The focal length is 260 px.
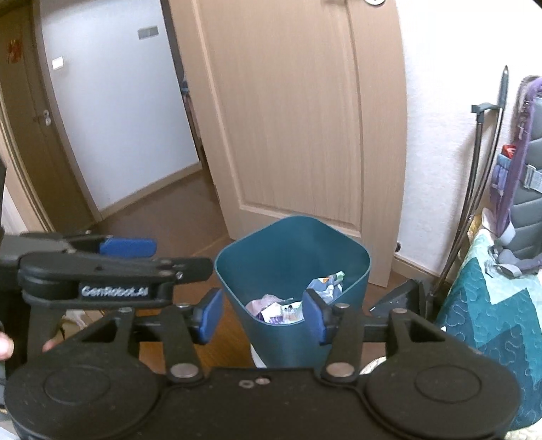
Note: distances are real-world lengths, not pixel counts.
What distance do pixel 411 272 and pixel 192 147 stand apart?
1988 mm

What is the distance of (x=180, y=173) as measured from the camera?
7.135 feet

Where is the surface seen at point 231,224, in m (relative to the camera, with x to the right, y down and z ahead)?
(-0.183, 0.020, 1.220)

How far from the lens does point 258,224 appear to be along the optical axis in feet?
3.589

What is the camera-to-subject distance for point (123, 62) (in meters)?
1.491

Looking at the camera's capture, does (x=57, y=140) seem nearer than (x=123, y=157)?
Yes

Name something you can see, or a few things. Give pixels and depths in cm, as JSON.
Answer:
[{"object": "teal waste bin", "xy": [326, 240], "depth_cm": 50.3}, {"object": "hallway", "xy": [110, 116], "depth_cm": 160.0}]

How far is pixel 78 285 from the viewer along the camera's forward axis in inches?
3.59

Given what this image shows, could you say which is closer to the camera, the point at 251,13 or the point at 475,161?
the point at 475,161

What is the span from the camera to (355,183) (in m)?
0.746

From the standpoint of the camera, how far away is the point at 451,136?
55.2cm

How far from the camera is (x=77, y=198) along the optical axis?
5.311ft

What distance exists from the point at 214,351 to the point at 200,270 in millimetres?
720

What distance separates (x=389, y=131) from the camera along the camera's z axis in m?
0.596

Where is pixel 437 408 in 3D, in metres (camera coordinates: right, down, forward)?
(0.035, 0.039, 0.036)

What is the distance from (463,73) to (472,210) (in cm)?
34.3

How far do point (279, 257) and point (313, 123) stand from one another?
1.346 feet
